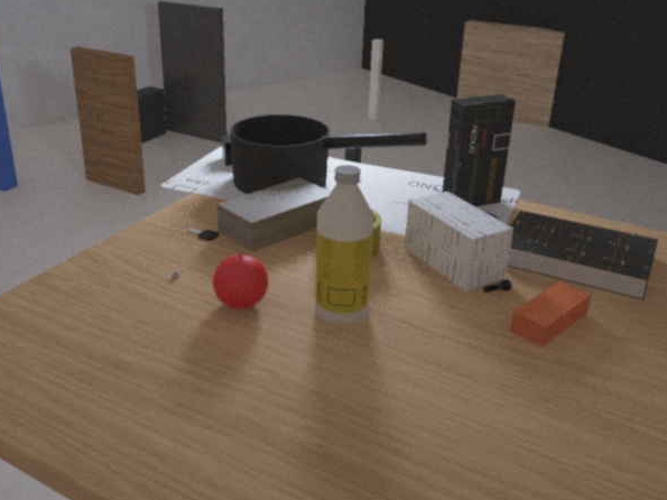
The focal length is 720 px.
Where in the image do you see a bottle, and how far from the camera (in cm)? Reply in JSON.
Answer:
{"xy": [343, 250], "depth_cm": 83.5}

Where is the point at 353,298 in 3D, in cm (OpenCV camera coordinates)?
(2.4, 5.8, 86.9)

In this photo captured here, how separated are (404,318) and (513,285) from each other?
6.99 inches

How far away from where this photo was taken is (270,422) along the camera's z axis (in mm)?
724

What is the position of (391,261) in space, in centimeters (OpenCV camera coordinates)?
(8.1, 1.6, 102.4)

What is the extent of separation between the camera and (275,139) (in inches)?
51.77

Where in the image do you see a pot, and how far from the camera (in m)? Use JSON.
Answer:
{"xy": [295, 159], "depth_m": 1.166}

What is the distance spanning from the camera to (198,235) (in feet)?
3.494

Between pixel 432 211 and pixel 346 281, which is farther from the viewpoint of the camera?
pixel 432 211

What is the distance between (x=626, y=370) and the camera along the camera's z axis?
32.49 inches

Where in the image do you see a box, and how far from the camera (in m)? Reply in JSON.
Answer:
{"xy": [271, 214], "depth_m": 1.035}

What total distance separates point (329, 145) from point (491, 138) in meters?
0.260

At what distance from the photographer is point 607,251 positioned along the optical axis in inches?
39.77

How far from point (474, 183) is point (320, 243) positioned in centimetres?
41.6

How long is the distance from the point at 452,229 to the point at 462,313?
11.3 cm

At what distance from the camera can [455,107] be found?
1121mm

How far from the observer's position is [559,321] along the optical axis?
2.846ft

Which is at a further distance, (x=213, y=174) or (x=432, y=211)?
(x=213, y=174)

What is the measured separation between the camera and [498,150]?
1.162 m
